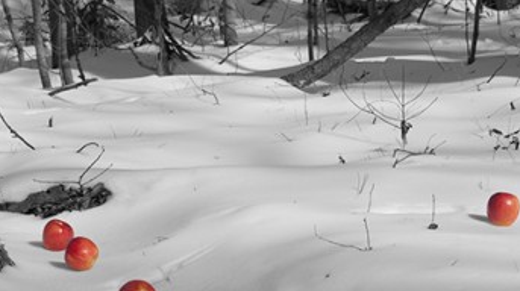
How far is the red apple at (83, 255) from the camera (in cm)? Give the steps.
Opposite edges: (63, 254), (99, 254)
Physical size ≈ 16.0 cm
Size in the image = 99 − 63 = 36 px
Focal length ≈ 1090 px
Distance = focal length × physical size ÷ size in the image = 1090 × 16.0 ÷ 36 = 484.4 cm
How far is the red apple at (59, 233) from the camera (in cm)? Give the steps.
Opposite edges: (55, 218), (55, 251)
Physical size ≈ 16.0 cm
Size in the image = 251 − 218 = 33 px
Distance = focal length × physical size ÷ size in the image = 1090 × 16.0 ÷ 33 = 528.5 cm
